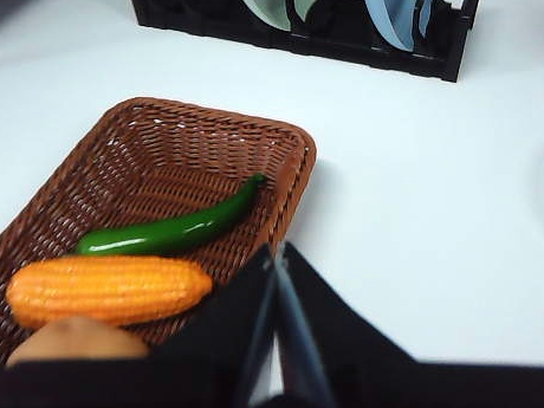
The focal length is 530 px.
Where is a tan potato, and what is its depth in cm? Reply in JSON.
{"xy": [77, 342], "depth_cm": 32.1}
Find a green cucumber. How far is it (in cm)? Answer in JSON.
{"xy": [173, 231], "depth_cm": 40.6}
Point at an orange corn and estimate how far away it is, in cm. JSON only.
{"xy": [108, 290], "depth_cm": 35.8}
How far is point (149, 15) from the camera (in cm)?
68.6
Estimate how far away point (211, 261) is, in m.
0.42
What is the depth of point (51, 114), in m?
0.58
